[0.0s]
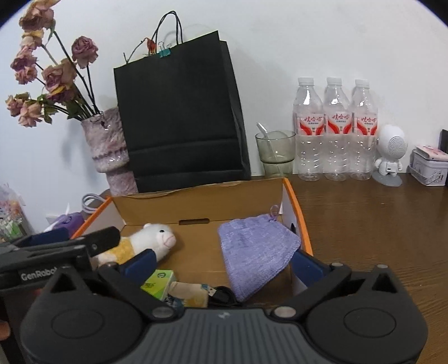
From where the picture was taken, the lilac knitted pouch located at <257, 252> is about 26 cm away.
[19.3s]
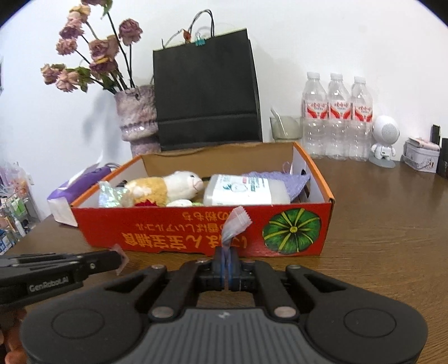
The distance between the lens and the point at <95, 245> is 26 cm.
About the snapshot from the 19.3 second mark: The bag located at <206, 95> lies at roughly 43 cm from the camera.
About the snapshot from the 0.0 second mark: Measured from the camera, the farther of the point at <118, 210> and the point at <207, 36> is the point at <118, 210>.
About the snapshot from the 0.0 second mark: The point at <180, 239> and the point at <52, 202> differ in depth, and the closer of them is the point at <180, 239>.
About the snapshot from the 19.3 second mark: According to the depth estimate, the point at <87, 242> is 28 cm from the camera.
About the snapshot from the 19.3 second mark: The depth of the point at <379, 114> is 42 cm.
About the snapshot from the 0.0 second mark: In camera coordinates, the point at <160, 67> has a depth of 33 cm.
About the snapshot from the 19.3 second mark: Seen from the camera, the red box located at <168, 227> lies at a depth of 21 cm.
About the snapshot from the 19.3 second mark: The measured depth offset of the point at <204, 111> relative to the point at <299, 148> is 13 cm.
